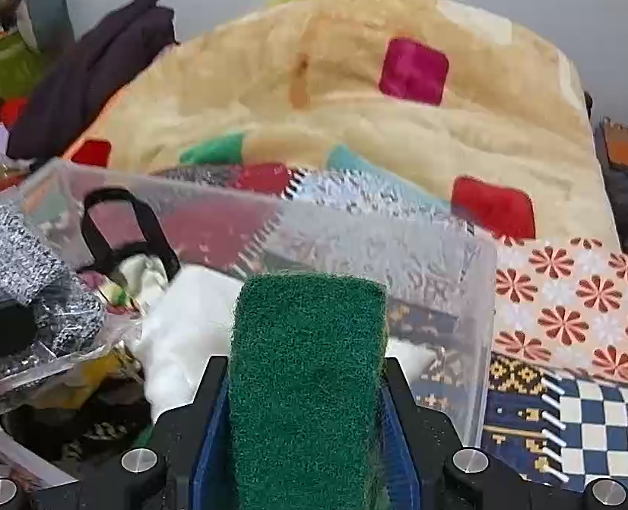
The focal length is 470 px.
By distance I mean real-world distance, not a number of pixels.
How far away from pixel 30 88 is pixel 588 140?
170.6cm

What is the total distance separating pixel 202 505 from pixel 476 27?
68.4 centimetres

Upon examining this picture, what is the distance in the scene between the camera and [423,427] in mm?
90

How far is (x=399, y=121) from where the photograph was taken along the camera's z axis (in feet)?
1.691

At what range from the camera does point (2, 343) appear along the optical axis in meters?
0.126

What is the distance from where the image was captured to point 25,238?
15.3cm

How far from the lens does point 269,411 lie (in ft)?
0.327

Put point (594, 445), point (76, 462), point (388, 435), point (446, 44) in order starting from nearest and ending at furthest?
point (388, 435) < point (76, 462) < point (594, 445) < point (446, 44)

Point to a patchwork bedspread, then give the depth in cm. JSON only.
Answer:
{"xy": [617, 425], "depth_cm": 19.9}

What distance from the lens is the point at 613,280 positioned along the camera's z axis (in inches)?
13.52

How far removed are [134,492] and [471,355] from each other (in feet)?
0.413

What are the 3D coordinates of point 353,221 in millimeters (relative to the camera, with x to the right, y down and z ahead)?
(19, -16, 225)

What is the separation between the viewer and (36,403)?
6.62 inches

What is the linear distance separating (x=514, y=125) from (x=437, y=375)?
48.1 cm

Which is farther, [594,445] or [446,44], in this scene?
[446,44]

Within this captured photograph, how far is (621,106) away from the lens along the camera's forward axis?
1.260 metres

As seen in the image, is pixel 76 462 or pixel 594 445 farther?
pixel 594 445

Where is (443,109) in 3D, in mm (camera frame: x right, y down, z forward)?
(162, -182, 552)
